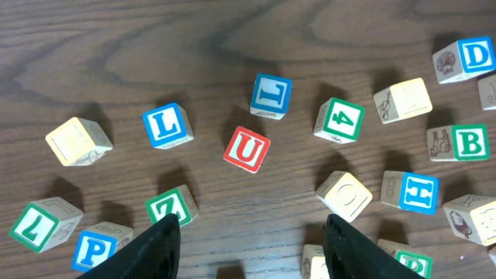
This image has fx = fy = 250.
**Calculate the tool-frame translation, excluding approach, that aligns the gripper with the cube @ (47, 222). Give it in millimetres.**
158 mm left and 72 mm down

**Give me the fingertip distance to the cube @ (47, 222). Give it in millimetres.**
Approx. 190 mm

